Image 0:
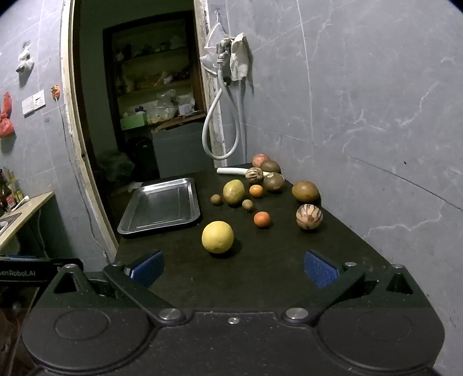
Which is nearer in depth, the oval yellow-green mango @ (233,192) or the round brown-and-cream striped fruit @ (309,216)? the round brown-and-cream striped fruit
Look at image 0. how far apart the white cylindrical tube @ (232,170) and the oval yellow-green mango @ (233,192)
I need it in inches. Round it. 9in
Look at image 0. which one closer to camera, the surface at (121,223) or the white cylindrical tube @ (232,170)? the surface at (121,223)
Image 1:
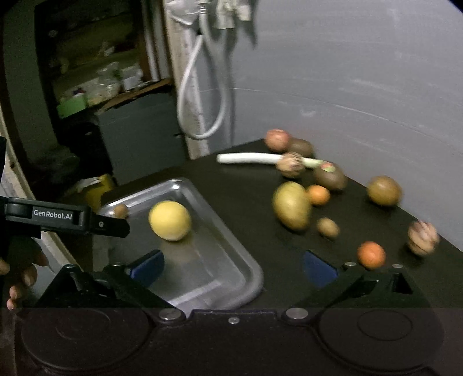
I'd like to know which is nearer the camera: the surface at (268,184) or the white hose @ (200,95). the surface at (268,184)
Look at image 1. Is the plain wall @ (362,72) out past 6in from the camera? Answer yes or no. yes
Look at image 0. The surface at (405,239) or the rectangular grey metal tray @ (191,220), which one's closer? the surface at (405,239)
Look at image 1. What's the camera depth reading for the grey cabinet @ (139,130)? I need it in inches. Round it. 40in
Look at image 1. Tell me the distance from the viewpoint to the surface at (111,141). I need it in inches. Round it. 38in
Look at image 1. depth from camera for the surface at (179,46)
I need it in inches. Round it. 24in
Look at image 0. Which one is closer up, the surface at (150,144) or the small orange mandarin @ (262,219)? the small orange mandarin @ (262,219)
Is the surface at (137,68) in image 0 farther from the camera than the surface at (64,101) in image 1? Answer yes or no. yes
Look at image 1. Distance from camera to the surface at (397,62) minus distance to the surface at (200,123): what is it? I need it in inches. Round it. -22in
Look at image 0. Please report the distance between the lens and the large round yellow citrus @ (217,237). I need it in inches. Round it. 14in
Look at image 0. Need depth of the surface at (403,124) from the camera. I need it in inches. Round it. 9in
